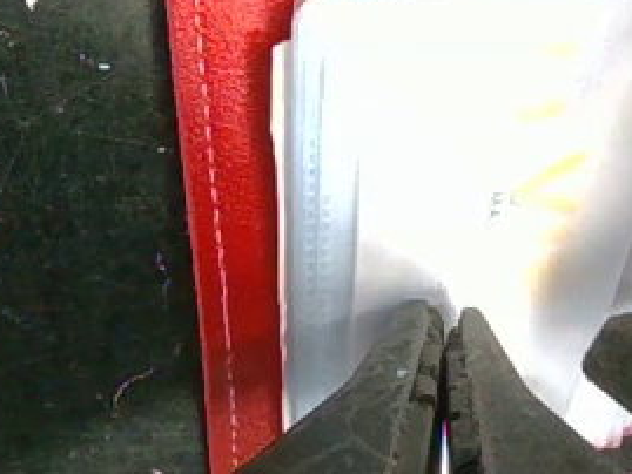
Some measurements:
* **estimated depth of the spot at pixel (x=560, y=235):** 153 mm
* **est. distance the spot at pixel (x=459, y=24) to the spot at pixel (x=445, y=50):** 4 mm
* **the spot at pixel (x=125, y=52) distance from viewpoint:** 127 mm
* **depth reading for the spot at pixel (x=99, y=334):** 145 mm
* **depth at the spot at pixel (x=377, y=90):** 132 mm
